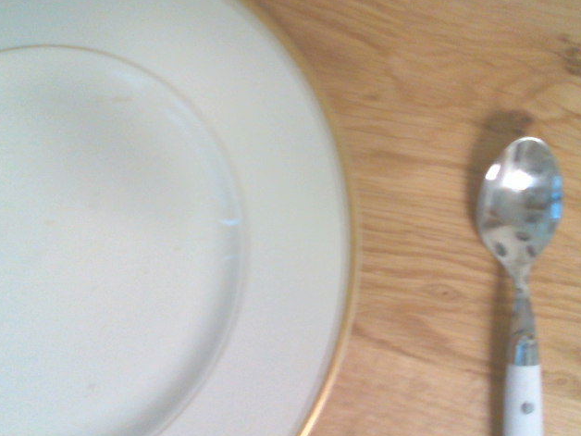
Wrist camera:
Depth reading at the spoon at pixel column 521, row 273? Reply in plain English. Depth: 22.5 cm.
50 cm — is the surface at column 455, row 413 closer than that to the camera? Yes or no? yes
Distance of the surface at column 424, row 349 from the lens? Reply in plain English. It's about 23.1 cm away.
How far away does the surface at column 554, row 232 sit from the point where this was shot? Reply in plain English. The depth is 23.4 cm.
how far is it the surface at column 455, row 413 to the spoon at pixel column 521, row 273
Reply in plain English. 6.3 cm or so.
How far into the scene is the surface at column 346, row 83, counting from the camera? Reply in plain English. Looks like 23.2 cm.
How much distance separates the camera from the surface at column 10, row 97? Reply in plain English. Looks like 22.5 cm.
